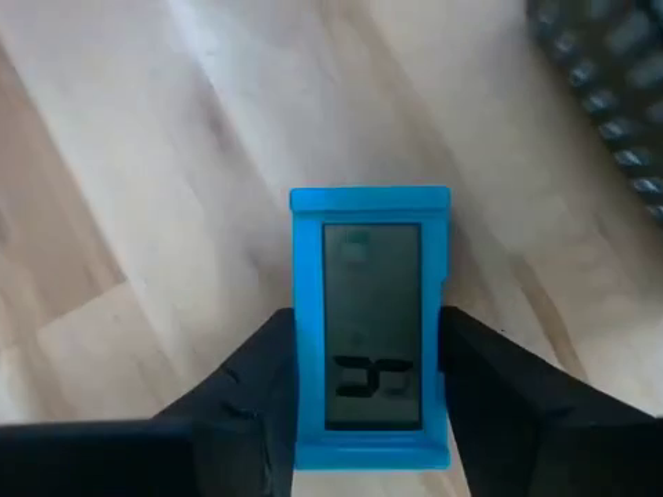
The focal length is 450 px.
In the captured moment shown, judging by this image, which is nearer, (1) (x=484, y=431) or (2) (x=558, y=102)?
(1) (x=484, y=431)

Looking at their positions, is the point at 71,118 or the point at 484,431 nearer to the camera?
the point at 484,431

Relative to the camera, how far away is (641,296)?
0.319ft

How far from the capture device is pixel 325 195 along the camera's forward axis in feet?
0.293

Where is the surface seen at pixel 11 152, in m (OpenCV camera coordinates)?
(-0.076, -0.023, 0.106)

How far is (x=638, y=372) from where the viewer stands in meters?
0.098

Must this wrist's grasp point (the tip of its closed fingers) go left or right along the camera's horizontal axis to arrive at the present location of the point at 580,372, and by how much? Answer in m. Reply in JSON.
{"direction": "right", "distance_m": 0.045}

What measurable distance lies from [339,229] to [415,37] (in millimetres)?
46

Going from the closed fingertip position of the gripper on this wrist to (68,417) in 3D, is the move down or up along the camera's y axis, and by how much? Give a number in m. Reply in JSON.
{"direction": "down", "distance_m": 0.022}

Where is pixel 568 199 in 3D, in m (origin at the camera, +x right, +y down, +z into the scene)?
(0.052, -0.011, 0.097)

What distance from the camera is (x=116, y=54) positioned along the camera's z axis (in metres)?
0.103

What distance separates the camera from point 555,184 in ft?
0.319

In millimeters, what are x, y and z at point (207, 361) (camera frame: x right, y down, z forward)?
(-29, 26, 105)

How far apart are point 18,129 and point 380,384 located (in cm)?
10.2

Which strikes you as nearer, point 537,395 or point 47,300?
point 537,395

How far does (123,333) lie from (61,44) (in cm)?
6.9

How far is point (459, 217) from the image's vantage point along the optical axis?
99 mm

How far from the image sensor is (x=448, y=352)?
8.9 cm

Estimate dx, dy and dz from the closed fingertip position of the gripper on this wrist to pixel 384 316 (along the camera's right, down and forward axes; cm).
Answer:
(0.0, -0.5, -1.8)

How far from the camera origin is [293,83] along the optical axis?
10.0cm

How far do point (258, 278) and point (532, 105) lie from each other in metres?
0.072

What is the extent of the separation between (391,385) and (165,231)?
62 millimetres

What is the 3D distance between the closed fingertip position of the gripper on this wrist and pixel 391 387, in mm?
20

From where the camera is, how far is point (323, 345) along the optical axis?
92 millimetres

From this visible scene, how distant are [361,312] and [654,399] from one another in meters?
0.069
